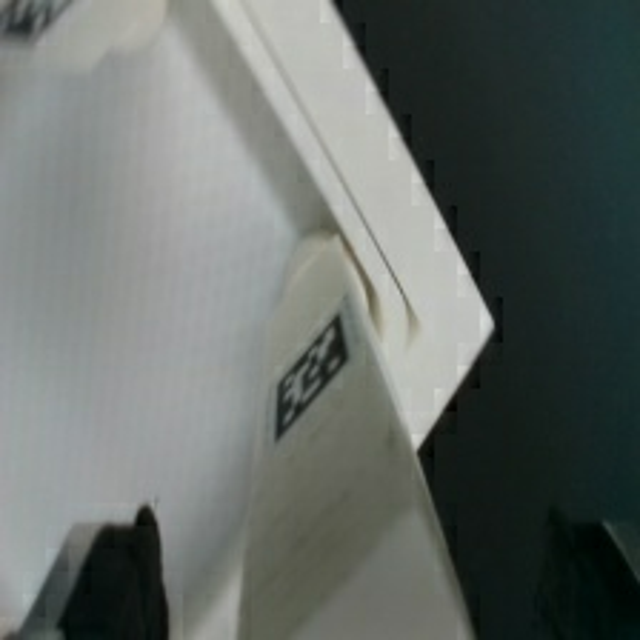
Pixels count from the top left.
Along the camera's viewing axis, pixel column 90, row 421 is nineteen centimetres out.
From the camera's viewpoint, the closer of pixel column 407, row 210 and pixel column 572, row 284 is pixel column 407, row 210.
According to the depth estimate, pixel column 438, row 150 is nineteen centimetres from the camera.
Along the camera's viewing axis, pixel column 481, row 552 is twenty-two centimetres out.
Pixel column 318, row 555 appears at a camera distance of seven centimetres.
